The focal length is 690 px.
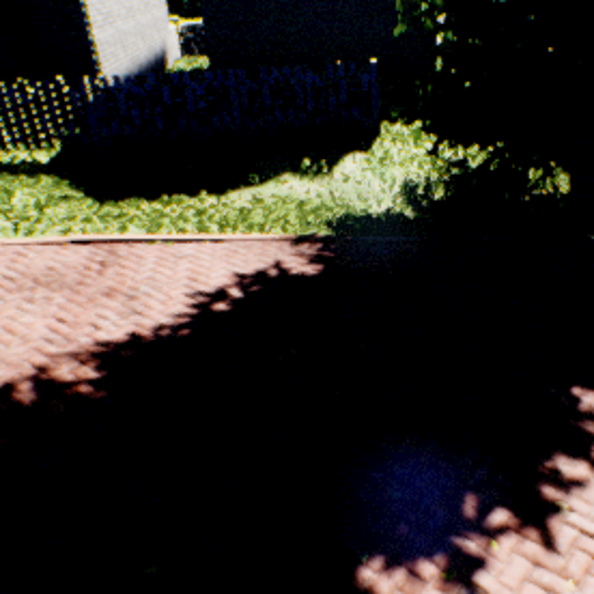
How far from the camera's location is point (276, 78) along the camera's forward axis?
13408mm

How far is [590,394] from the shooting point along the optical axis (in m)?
6.49

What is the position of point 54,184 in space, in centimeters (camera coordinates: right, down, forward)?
(-402, -188, 1263)

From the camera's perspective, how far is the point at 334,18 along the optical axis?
15745 mm

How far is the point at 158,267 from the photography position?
30.7 feet

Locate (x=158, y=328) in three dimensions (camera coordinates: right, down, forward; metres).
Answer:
(-1.46, 0.36, 7.78)

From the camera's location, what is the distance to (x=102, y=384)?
265 inches

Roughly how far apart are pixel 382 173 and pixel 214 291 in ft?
17.4

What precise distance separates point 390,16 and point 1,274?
34.7 feet

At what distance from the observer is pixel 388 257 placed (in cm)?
979

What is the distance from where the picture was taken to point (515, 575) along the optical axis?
4421 mm

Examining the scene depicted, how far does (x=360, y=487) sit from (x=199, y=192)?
8.17 m

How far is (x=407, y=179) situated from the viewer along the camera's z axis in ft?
41.6

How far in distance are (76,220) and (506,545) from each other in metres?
8.49

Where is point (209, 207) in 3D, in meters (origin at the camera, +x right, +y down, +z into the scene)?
(-1.36, -1.44, 11.84)

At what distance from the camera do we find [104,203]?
11917mm
